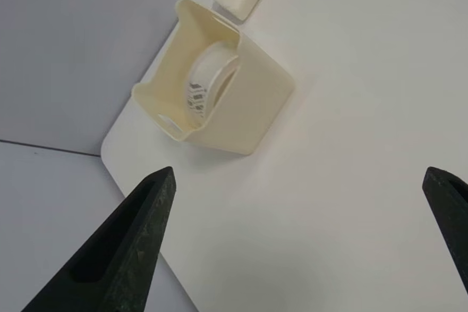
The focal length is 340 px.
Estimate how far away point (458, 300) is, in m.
0.318
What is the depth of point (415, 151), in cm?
34.3
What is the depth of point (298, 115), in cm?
40.9
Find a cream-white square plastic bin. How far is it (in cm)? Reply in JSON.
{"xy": [231, 131], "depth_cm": 37.5}
